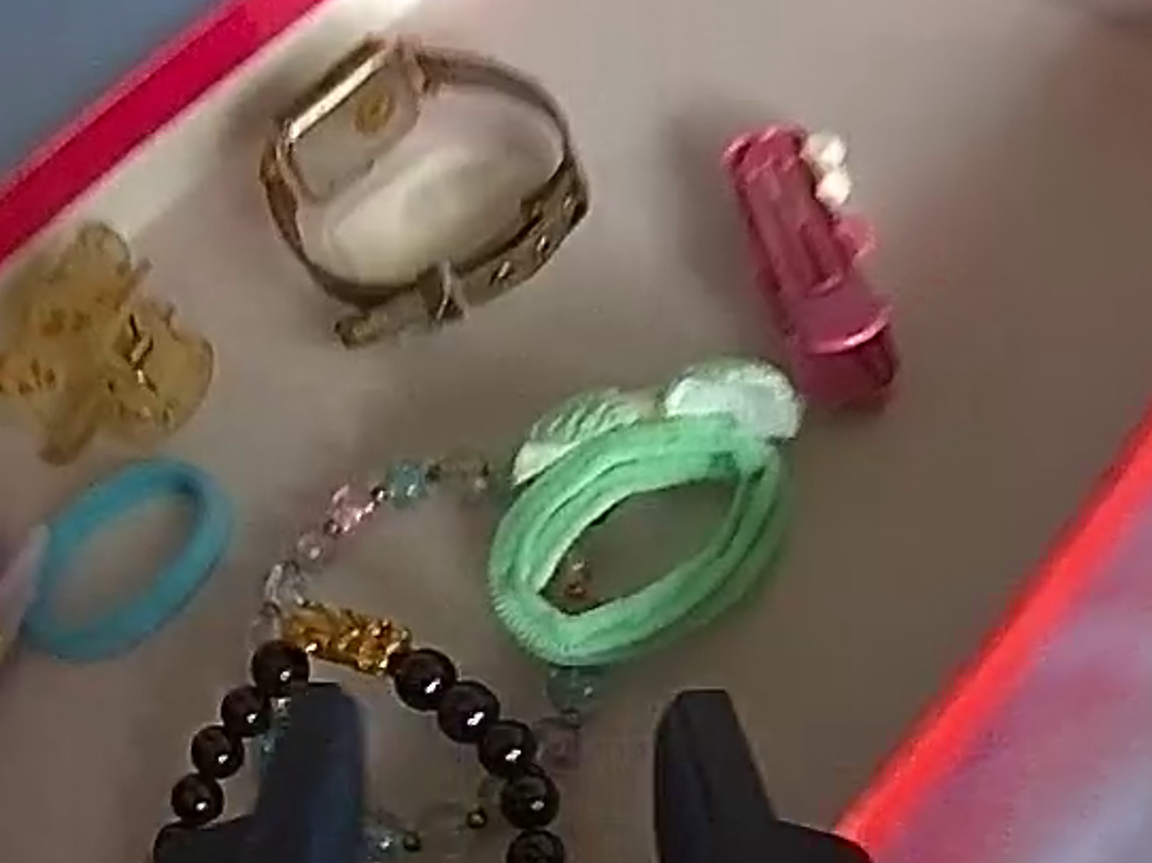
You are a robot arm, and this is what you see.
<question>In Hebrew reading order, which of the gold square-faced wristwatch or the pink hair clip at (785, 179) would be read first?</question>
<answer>the pink hair clip</answer>
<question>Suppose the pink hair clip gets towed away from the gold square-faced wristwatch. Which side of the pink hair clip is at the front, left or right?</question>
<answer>right</answer>
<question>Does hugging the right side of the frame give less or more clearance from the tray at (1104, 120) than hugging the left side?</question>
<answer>less</answer>
